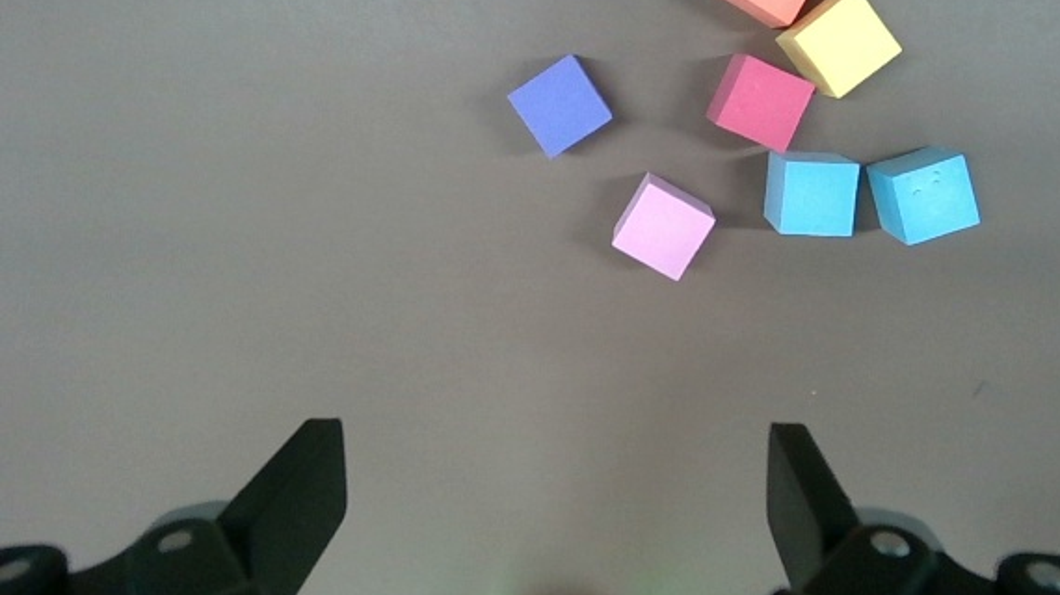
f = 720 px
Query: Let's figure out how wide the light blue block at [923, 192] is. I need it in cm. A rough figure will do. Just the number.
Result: 8
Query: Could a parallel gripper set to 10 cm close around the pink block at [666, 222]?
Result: yes
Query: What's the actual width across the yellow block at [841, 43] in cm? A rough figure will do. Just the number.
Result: 7
